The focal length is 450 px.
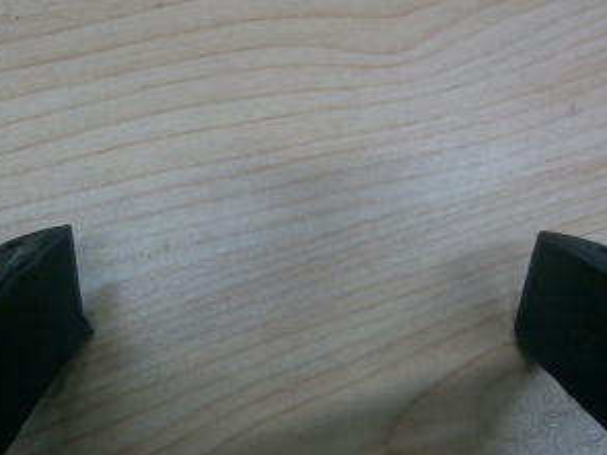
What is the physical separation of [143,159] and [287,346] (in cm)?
5.9

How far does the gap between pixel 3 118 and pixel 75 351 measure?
7.0 cm

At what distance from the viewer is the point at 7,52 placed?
0.394 ft

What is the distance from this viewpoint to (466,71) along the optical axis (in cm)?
13.3

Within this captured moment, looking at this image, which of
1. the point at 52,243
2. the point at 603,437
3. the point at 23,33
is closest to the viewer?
the point at 52,243

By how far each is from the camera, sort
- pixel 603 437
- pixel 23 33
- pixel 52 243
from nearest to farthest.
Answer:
pixel 52 243 < pixel 603 437 < pixel 23 33

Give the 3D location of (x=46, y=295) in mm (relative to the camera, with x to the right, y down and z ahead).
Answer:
(-43, 11, 70)

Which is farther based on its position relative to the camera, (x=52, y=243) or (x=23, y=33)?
(x=23, y=33)

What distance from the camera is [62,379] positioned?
0.286ft

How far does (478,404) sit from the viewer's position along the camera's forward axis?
9.4cm

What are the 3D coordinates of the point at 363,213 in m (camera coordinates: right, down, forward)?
(0.014, -0.003, 0.110)

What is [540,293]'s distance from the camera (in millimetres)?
83

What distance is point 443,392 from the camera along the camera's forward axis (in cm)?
9.4

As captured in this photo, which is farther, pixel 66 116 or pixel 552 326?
pixel 66 116

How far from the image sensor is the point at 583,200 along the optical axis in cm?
11.7

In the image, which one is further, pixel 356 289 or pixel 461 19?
pixel 461 19

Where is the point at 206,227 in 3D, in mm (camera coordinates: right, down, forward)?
(-23, 0, 105)

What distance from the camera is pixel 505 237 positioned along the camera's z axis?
11.1 centimetres

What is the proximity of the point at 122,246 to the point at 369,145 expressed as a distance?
6.7cm

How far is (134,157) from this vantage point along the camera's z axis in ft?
0.36

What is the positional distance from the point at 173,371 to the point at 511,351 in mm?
72

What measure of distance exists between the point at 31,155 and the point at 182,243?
4.7 cm

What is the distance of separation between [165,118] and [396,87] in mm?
64
